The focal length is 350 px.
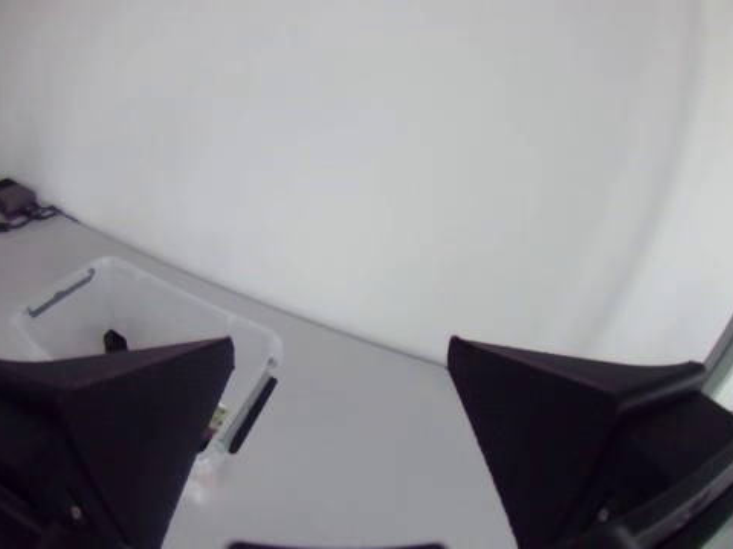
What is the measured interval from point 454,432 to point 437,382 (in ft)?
0.41

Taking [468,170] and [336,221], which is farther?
[336,221]

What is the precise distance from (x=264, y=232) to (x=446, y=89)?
420 mm

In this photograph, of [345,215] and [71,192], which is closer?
[345,215]

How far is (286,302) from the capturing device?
0.71 meters

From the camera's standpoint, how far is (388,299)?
0.67 m

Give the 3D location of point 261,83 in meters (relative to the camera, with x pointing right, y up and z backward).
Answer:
(-0.179, 0.333, -0.519)

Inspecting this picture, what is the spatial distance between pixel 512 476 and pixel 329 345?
595mm

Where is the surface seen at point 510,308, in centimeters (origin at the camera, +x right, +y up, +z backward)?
(28.2, -6.9, -63.7)

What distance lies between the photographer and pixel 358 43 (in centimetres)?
47.2

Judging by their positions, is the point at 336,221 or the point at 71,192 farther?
the point at 71,192

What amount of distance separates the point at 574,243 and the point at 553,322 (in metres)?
0.17

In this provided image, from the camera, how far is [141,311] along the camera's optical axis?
1.277ft

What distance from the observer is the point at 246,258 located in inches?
26.58

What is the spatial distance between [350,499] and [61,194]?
3.401 feet

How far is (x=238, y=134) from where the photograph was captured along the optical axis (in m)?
0.56

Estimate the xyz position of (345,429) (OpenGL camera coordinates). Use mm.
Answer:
(-29, -237, -492)

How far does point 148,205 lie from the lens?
657 millimetres

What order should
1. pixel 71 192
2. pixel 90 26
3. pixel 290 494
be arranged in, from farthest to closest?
1. pixel 71 192
2. pixel 90 26
3. pixel 290 494

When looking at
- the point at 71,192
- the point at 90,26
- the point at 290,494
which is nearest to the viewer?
the point at 290,494

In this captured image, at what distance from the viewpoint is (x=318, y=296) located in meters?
0.69

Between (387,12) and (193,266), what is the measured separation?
64.2 centimetres

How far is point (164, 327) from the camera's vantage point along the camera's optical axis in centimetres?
39.2
